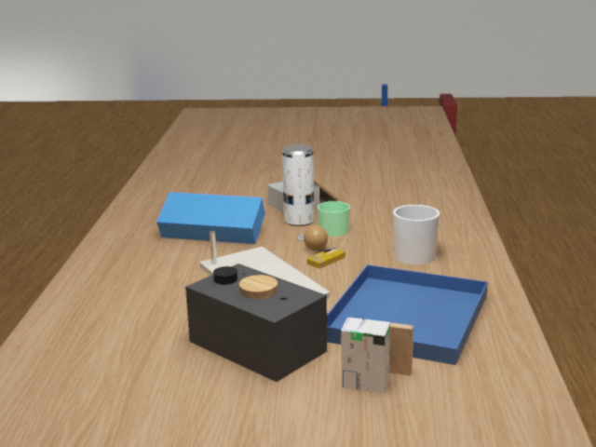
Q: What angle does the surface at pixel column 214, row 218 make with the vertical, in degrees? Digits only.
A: 65
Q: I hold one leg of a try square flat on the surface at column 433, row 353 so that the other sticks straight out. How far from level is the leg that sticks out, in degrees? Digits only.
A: 0
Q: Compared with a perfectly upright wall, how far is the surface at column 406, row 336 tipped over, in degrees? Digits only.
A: 1
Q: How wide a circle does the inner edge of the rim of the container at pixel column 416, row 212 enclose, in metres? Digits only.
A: 0.064
